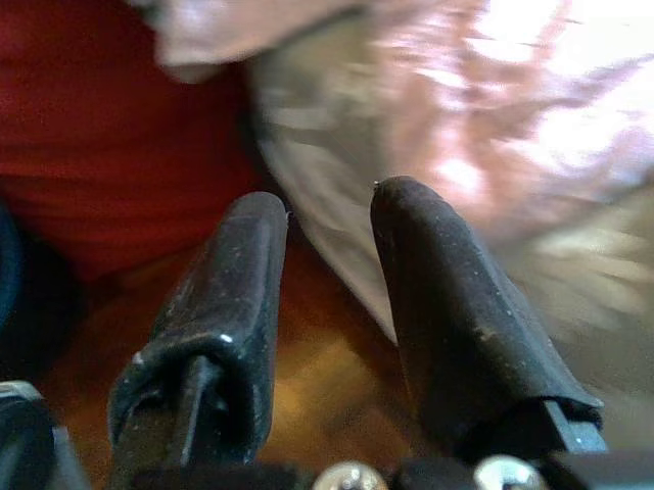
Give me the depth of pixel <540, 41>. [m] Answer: Approx. 0.170 metres
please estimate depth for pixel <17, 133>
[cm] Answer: Approx. 45.2 centimetres
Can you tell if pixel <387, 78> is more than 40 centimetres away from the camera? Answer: No
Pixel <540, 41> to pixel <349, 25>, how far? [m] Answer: Approx. 0.097 metres
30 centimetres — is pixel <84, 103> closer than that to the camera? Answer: No
